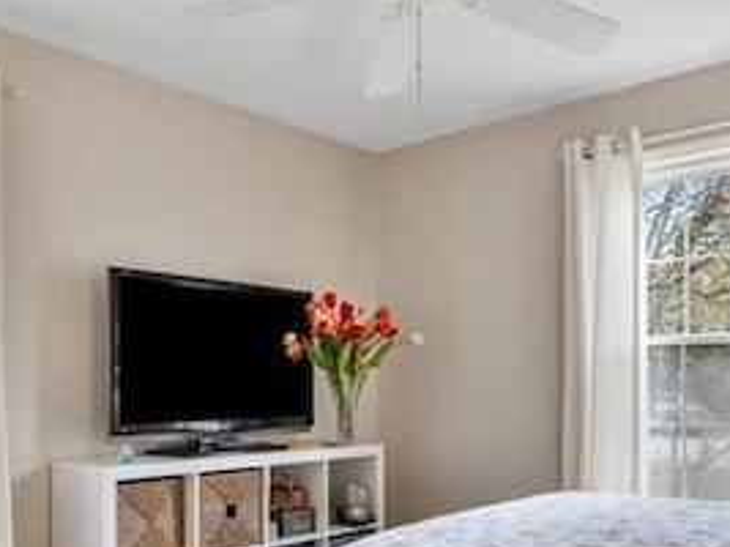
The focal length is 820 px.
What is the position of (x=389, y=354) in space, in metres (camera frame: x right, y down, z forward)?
(0.14, 0.47, 4.59)

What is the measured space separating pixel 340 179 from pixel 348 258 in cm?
44

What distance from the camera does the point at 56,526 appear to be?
3.16 meters

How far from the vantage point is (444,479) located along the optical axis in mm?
4246

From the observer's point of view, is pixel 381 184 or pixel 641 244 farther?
pixel 381 184

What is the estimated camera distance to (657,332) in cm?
368

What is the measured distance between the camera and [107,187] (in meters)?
3.55

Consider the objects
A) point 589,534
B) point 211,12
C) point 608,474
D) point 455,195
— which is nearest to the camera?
point 589,534

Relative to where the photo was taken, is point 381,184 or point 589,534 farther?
point 381,184

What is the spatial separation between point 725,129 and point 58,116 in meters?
2.71

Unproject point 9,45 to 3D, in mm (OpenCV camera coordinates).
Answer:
(-1355, -851, 3291)

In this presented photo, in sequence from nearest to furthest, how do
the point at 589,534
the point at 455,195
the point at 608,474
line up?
the point at 589,534 → the point at 608,474 → the point at 455,195

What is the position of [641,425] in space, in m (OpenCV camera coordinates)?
(1.21, 0.67, 3.48)

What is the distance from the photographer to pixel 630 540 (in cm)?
190

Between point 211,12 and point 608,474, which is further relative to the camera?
point 608,474

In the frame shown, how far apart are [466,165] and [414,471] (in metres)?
1.66

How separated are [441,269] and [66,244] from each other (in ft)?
6.27

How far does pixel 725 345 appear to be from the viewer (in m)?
3.47

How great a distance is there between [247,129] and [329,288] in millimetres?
922

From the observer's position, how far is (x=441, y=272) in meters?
4.39

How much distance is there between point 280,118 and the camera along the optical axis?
428cm

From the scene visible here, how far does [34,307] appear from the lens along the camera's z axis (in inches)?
128

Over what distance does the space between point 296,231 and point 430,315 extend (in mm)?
844
